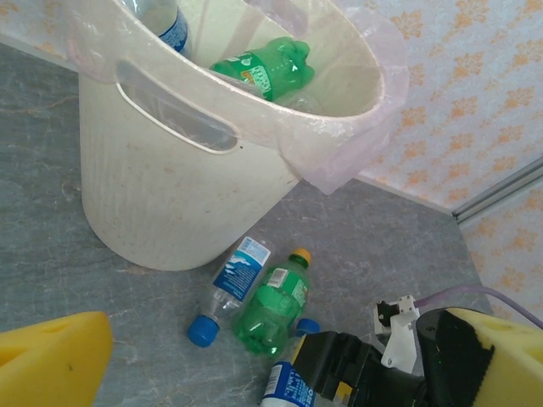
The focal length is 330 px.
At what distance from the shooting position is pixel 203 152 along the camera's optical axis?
232 mm

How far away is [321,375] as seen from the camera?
32.1cm

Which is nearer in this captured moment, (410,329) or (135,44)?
(135,44)

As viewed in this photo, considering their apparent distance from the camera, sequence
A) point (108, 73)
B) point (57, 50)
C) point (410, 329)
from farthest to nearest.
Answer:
point (57, 50) > point (410, 329) > point (108, 73)

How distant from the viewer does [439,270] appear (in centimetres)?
69.5

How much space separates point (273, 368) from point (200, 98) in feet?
1.09

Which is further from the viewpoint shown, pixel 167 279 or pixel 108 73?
pixel 167 279

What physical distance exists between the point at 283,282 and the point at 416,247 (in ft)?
1.32

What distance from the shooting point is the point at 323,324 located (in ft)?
1.60

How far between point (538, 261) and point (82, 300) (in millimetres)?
861

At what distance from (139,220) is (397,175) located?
2.122 feet

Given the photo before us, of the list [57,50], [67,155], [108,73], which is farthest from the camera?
[57,50]

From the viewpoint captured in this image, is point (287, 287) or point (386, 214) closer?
point (287, 287)

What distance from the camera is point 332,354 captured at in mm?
332

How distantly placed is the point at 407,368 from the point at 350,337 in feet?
0.22

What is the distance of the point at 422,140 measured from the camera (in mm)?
708

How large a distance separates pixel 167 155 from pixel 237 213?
0.10 metres

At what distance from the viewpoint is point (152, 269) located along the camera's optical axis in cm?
41.6

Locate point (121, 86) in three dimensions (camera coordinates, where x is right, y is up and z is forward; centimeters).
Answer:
(-9.5, 7.7, 21.6)

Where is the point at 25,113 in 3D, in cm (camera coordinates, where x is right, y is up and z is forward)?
(-33.1, 12.4, 45.1)

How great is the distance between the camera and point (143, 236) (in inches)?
13.76

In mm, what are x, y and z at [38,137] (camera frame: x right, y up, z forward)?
(-305, 89, 441)

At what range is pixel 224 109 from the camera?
19.9 cm
